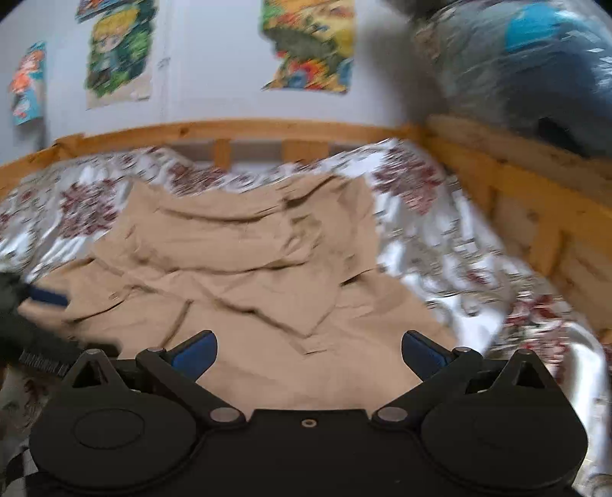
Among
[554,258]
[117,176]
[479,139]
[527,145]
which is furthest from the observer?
[117,176]

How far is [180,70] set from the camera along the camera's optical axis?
2.032 ft

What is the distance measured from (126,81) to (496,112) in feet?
3.109

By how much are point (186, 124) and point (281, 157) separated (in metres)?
0.280

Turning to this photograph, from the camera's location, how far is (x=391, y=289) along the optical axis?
33.5 centimetres

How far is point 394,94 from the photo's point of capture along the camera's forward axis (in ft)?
2.294

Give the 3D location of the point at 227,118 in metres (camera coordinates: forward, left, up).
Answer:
(0.660, 0.215, 0.376)

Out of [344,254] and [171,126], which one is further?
[171,126]

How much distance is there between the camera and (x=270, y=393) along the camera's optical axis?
0.236m

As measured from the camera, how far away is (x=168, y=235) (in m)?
0.411

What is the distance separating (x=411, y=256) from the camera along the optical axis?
39.9cm

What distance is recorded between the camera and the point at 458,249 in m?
0.425

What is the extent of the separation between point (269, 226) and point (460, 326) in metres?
0.307

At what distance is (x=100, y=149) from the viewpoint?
62.3 cm

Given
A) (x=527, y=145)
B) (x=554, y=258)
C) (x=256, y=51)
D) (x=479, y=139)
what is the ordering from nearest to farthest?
(x=554, y=258) < (x=527, y=145) < (x=479, y=139) < (x=256, y=51)

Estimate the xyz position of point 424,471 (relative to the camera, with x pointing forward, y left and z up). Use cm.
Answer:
(3.8, -2.0, -3.7)

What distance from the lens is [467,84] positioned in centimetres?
38.9

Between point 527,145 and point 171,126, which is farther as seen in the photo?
point 171,126

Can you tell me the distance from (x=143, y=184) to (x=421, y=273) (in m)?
0.577

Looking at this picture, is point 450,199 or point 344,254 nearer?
point 344,254

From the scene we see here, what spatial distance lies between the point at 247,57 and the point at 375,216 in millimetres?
593

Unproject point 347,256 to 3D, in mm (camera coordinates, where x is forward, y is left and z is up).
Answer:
(410, -54, 9)

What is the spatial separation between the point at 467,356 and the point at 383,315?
9.16 inches
